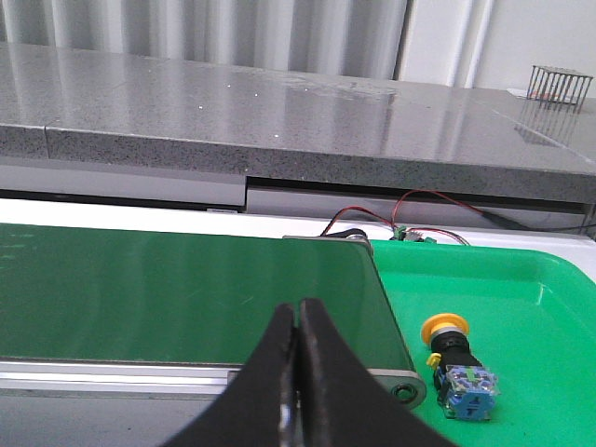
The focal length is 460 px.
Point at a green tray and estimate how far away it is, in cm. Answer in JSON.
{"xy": [522, 280], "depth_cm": 48.6}
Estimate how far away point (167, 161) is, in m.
0.529
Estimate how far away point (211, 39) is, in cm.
104.1
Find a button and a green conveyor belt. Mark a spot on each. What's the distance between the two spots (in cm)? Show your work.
Button: at (457, 365), depth ≈ 33.1 cm
Green conveyor belt: at (187, 294), depth ≈ 31.2 cm
Offset across the image ≈ 19.7 cm
Depth offset = 33.1 − 31.2 = 1.9 cm
Straight-line distance = √(offset across the image² + depth offset²) = √(19.7² + 1.9²) = 19.8 cm
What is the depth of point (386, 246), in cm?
47.3
